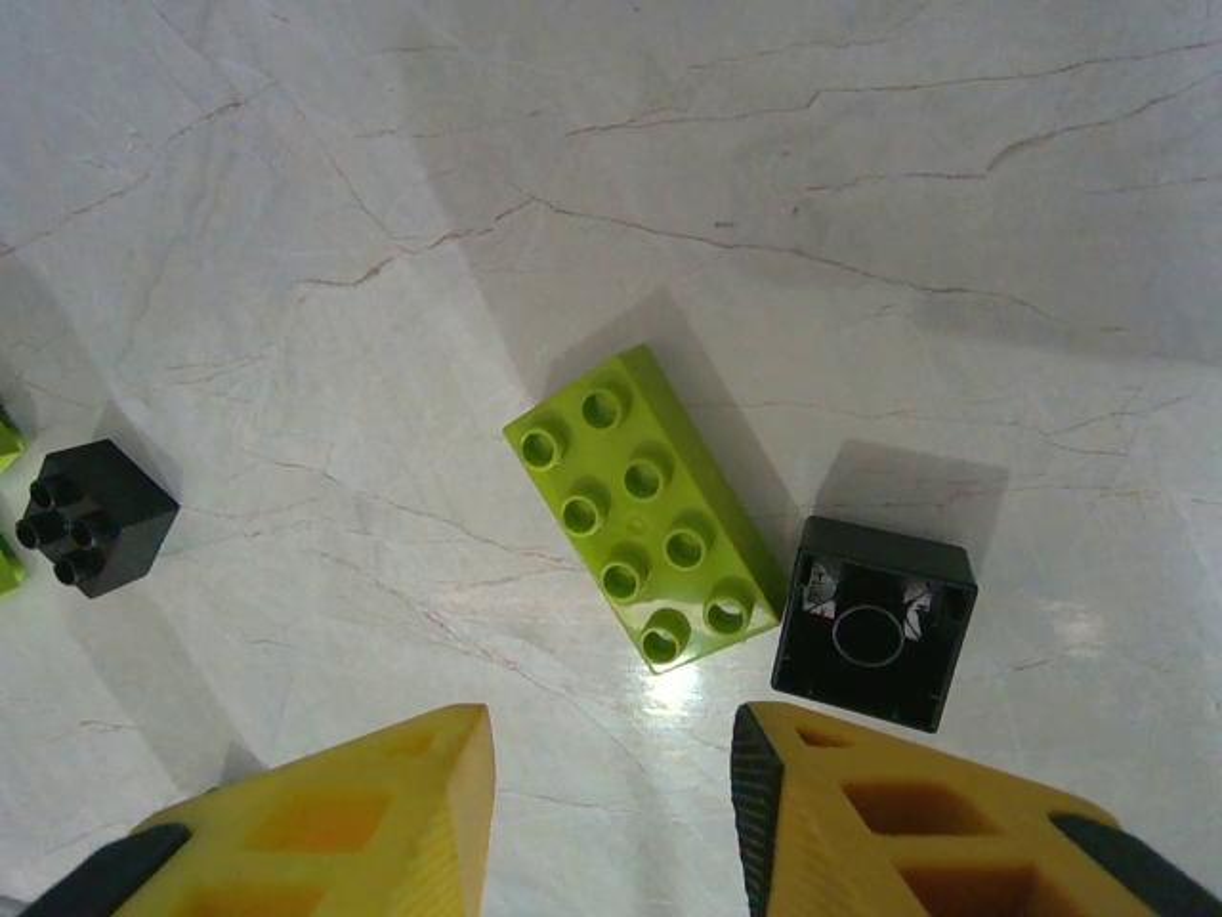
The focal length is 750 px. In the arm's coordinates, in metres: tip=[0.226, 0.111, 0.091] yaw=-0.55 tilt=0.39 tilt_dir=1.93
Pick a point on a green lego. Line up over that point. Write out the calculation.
Green lego: at (621, 467)
Where the gripper would land: (710, 566)
Offset right in the image ≈ -0.018 m
Offset up in the image ≈ 0.020 m
Image right, in the arm's axes = (cos(yaw), sin(yaw)) = (cos(-0.55), sin(-0.55)) = (0.853, -0.523)
Image up, in the arm's axes = (-sin(yaw), cos(yaw)) = (0.523, 0.853)
Move = offset right × image right + offset up × image up = -0.018 × (0.853, -0.523) + 0.020 × (0.523, 0.853) = (-0.005, 0.026) m
Target = tip + move = (0.226, 0.111) + (-0.005, 0.026) = (0.221, 0.137) m
Distance to move = √((-0.005)² + 0.026²) = 0.026 m
Already lined up (within 0.02 m)? 0.026 ≥ 0.02, so no
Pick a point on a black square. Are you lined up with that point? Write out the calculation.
Black square: at (881, 602)
Where the gripper would land: (710, 566)
Offset right in the image ≈ 0.033 m
Offset up in the image ≈ -0.003 m
Image right, in the arm's axes = (cos(yaw), sin(yaw)) = (cos(-0.55), sin(-0.55)) = (0.853, -0.523)
Image up, in the arm's axes = (-sin(yaw), cos(yaw)) = (0.523, 0.853)
Move = offset right × image right + offset up × image up = 0.033 × (0.853, -0.523) + (-0.003) × (0.523, 0.853) = (0.027, -0.020) m
Target = tip + move = (0.226, 0.111) + (0.027, -0.020) = (0.253, 0.091) m
Distance to move = √(0.027² + (-0.020)²) = 0.034 m
Lined up (within 0.02 m)? 0.034 ≥ 0.02, so no
